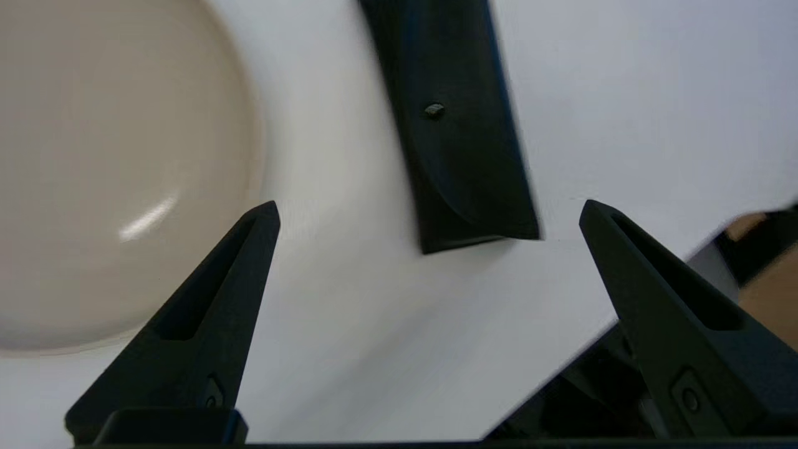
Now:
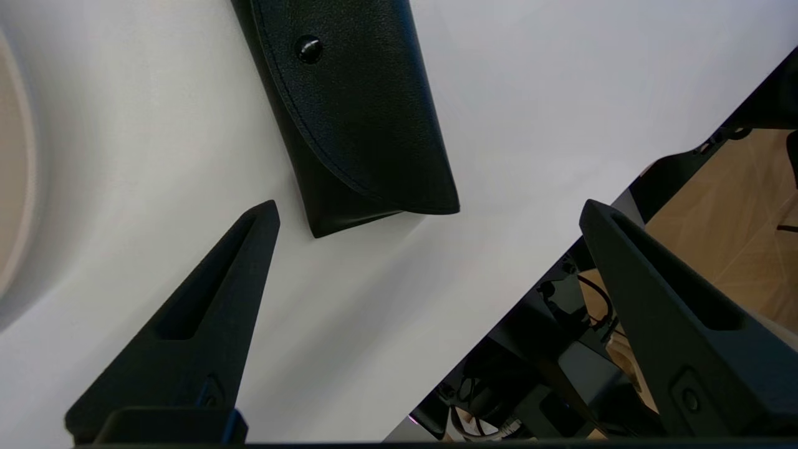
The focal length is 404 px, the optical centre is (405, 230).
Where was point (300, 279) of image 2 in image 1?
[409, 288]
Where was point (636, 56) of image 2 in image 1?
[712, 118]
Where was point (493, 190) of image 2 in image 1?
[575, 229]
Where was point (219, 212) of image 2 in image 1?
[356, 228]
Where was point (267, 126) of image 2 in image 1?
[396, 167]
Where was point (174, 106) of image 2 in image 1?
[336, 151]
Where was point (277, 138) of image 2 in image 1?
[402, 176]
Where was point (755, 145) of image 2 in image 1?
out of view
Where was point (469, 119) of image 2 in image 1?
[554, 168]
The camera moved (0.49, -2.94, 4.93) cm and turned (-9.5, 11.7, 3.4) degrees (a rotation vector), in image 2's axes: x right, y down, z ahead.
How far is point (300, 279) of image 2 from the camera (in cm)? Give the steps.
Match in image 1: (409, 288)
Lens distortion: small
With the camera's turn undone = (409, 288) rotated by (9.5, -11.7, -3.4) degrees = (327, 223)
Parallax in y = 223 - 279 = -56 px
Pixels from centre = 223 - 230 = -7 px
Depth = (focal length * move down - pixels from centre * move ahead) / parallax = (404 * (-2.94) - (-7) * 4.93) / (-56) = (-1187.76 - (-34.51)) / (-56) = -1153.25 / (-56) = 20.6 cm
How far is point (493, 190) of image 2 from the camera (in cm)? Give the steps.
Match in image 1: (575, 229)
Lens distortion: small
With the camera's turn undone = (575, 229) rotated by (9.5, -11.7, -3.4) degrees = (484, 156)
Parallax in y = 156 - 190 = -34 px
Pixels from centre = 156 - 230 = -74 px
Depth = (focal length * move down - pixels from centre * move ahead) / parallax = (404 * (-2.94) - (-74) * 4.93) / (-34) = (-1187.76 - (-364.82)) / (-34) = -822.94 / (-34) = 24.2 cm
